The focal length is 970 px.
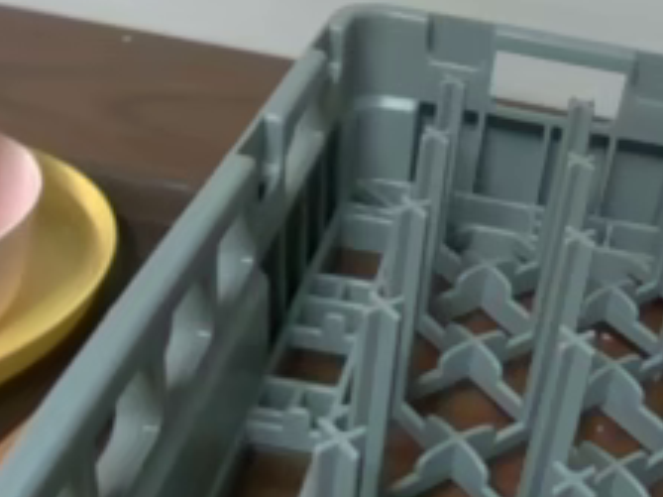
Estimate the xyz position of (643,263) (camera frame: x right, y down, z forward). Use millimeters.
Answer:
(143, 7, 425)

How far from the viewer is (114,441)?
246 mm

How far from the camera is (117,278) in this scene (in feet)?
1.37

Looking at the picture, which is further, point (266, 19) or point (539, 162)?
point (266, 19)

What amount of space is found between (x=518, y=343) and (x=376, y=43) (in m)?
0.15

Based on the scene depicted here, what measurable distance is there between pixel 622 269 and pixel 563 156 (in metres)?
0.06

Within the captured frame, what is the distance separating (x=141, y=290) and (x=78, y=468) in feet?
0.16

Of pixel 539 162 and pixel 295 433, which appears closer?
pixel 295 433

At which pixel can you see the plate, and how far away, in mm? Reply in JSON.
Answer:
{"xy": [40, 284], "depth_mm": 398}

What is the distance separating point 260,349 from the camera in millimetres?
345

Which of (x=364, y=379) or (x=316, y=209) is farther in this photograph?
(x=316, y=209)

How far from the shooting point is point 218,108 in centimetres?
56.1

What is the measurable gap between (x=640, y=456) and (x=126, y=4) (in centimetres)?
44.8

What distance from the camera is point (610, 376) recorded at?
0.34m

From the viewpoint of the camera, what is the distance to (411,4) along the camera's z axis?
0.58m

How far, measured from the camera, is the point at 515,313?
0.38 meters

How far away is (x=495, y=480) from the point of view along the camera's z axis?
0.32 meters

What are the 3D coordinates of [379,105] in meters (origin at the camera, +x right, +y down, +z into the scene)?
(0.023, -0.064, 0.435)
